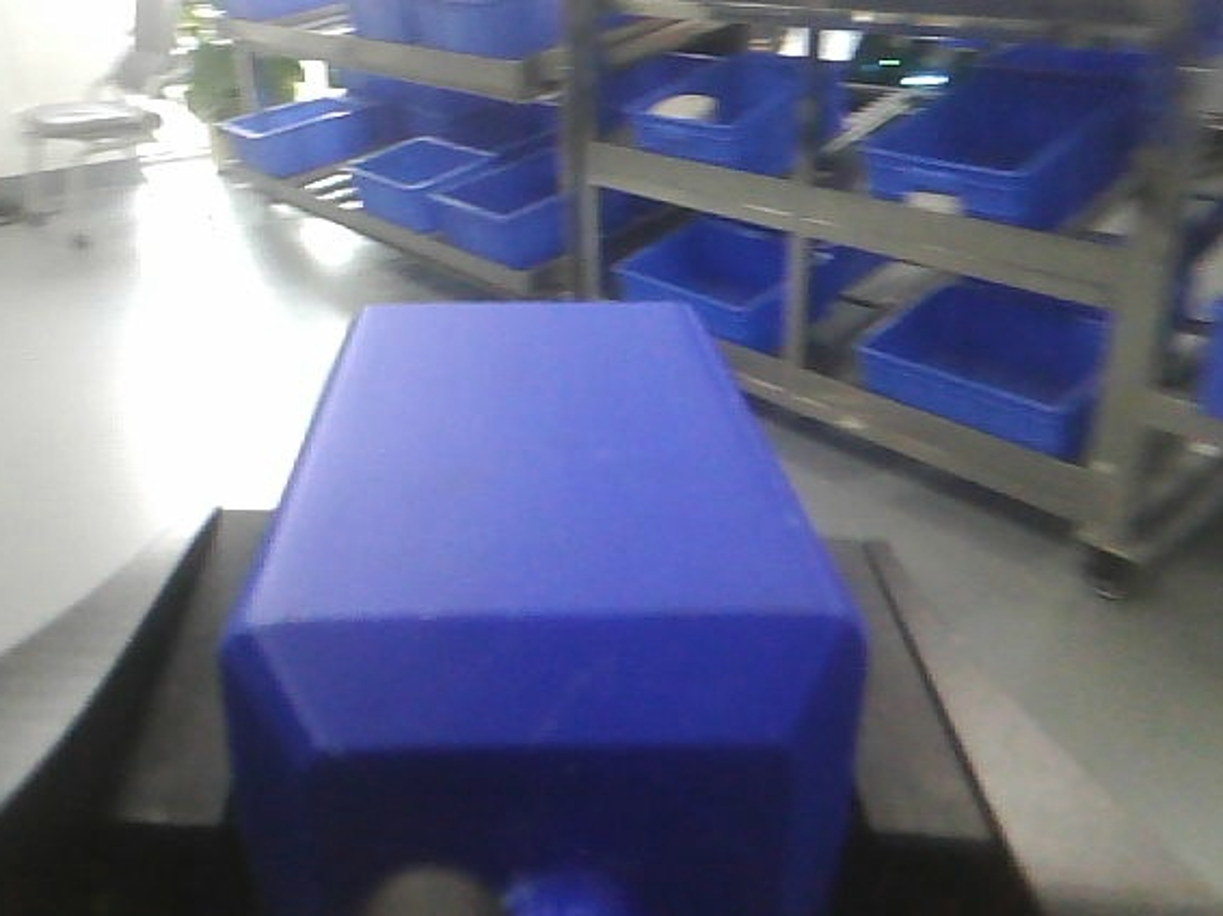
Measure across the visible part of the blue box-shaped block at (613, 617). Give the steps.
True size ≈ 4.2 cm
Opposite edges: (232, 617), (858, 617)
Size in pixels = 858 - 232 = 626 px
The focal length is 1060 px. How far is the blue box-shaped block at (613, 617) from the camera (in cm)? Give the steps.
Depth = focal length * true size / size in pixels = 1060 * 4.2 / 626 = 7.1 cm
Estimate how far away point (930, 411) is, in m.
2.005
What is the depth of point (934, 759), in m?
0.077
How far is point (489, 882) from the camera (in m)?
0.068
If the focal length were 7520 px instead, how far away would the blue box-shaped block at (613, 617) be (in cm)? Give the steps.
Depth = focal length * true size / size in pixels = 7520 * 4.2 / 626 = 50.5 cm
